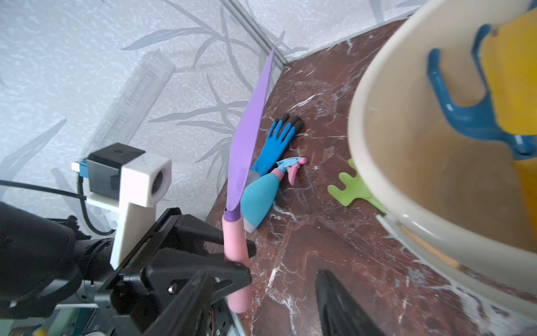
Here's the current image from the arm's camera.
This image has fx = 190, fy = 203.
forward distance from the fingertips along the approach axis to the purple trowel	5.4 centimeters.
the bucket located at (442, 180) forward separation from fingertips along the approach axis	15.8 centimeters.
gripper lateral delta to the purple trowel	Left 1.3 centimeters.
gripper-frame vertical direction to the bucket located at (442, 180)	Down.
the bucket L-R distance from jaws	Right 23.9 centimeters.
